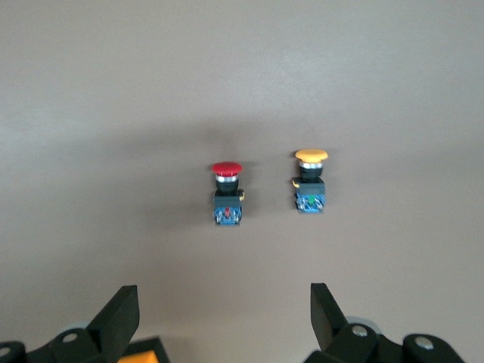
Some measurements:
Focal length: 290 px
How far in the gripper's pointing direction does the twin at [310, 182] lie beyond the fingertips? Answer in cm. No need to be exact.
Answer: 21 cm
How far must the end effector travel sideways and vertically to aim directly at the twin at [310, 182]? Answer in cm. No need to be exact.
Answer: Right by 10 cm, up by 4 cm
